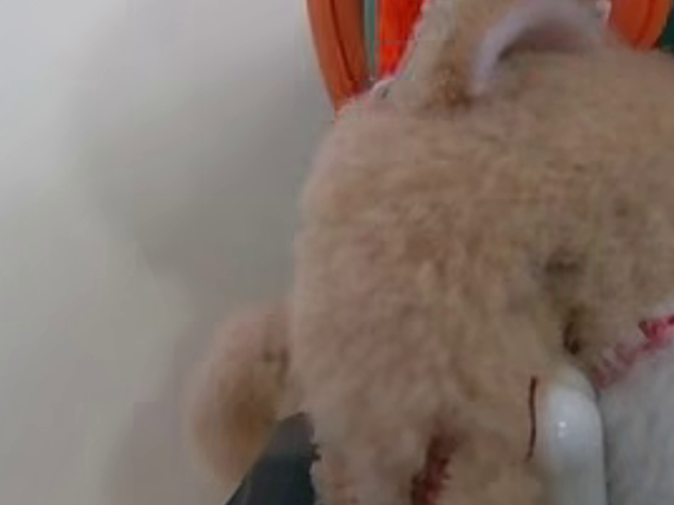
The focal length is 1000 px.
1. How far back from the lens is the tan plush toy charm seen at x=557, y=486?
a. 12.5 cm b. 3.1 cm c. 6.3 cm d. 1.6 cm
c
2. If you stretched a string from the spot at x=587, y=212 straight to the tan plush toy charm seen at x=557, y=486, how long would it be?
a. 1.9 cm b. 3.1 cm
a
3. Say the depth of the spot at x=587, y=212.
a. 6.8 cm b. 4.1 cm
a
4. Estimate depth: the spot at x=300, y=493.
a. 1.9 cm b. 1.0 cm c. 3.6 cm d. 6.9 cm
d
